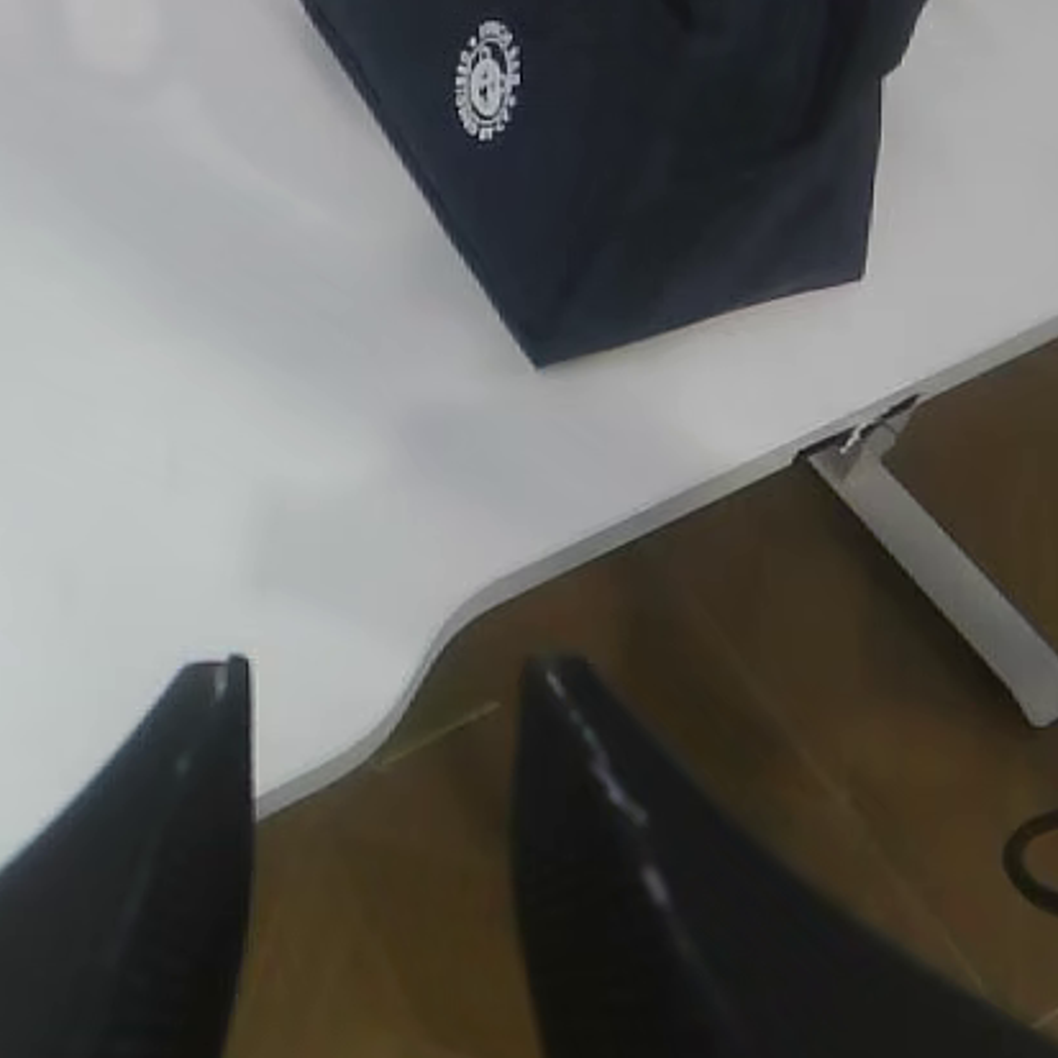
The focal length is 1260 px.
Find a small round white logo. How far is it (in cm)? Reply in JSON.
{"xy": [490, 85], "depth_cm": 39.2}
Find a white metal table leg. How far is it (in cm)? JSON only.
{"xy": [961, 590], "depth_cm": 118.0}
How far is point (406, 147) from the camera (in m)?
0.457
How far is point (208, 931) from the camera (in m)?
0.095
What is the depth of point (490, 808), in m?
1.131
